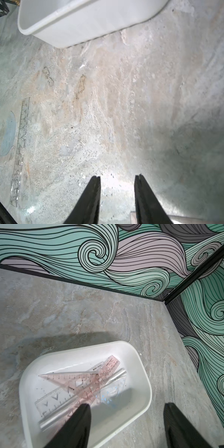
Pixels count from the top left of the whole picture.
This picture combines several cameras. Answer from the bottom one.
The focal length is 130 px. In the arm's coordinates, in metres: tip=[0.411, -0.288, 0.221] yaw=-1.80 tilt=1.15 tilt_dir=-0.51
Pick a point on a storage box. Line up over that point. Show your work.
Storage box: pixel (74, 352)
Where the gripper would land: (68, 421)
Error right in the picture ~ -0.027 m (measured parallel to the ground, though from here the point appears right of the landing spot)
Error up in the picture ~ 0.108 m
Picture right, in the arm's axes = (cos(yaw), sin(yaw)) = (cos(-1.80), sin(-1.80)) = (-0.227, -0.974)
Picture up, in the arm's axes = (-sin(yaw), cos(yaw)) = (0.974, -0.227)
Move = error right * picture right + error up * picture up = -0.027 * (-0.227, -0.974) + 0.108 * (0.974, -0.227) = (0.111, 0.002) m
New position = tip + move = (0.411, -0.288) + (0.111, 0.002) = (0.522, -0.286) m
Length of the move = sqrt(0.111**2 + 0.002**2) = 0.111 m
Already lined up (within 0.02 m)? 0.111 >= 0.02, so no
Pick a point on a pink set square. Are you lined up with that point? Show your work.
Pink set square: pixel (74, 379)
Where the gripper would land: (68, 421)
Error right in the picture ~ -0.006 m (measured parallel to the ground, though from here the point appears right of the landing spot)
Error up in the picture ~ 0.076 m
Picture right, in the arm's axes = (cos(yaw), sin(yaw)) = (cos(-1.80), sin(-1.80)) = (-0.227, -0.974)
Picture up, in the arm's axes = (-sin(yaw), cos(yaw)) = (0.974, -0.227)
Move = error right * picture right + error up * picture up = -0.006 * (-0.227, -0.974) + 0.076 * (0.974, -0.227) = (0.075, -0.011) m
New position = tip + move = (0.411, -0.288) + (0.075, -0.011) = (0.486, -0.299) m
Length of the move = sqrt(0.075**2 + (-0.011)**2) = 0.076 m
Lined up (within 0.02 m)? 0.076 >= 0.02, so no
